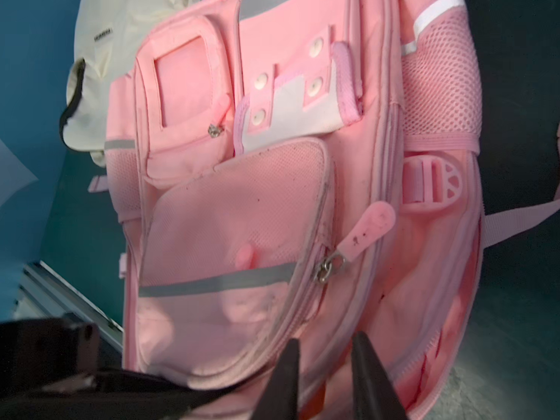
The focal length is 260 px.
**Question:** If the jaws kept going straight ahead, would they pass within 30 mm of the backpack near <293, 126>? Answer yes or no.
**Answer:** no

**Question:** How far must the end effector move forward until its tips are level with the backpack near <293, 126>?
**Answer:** around 12.1 cm

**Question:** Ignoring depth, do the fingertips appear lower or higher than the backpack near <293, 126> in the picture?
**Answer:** lower

